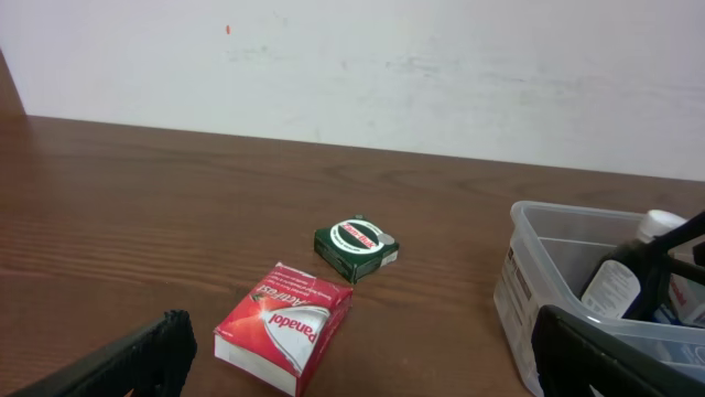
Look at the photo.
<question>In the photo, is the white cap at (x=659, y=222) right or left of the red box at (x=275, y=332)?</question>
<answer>right</answer>
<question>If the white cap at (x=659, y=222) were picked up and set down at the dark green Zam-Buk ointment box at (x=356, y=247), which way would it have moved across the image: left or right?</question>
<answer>left</answer>
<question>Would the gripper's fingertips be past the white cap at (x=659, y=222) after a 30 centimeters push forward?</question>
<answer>Yes.</answer>
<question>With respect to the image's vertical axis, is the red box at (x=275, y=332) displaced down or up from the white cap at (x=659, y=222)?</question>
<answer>down</answer>
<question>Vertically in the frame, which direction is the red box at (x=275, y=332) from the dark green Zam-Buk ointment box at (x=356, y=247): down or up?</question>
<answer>down</answer>
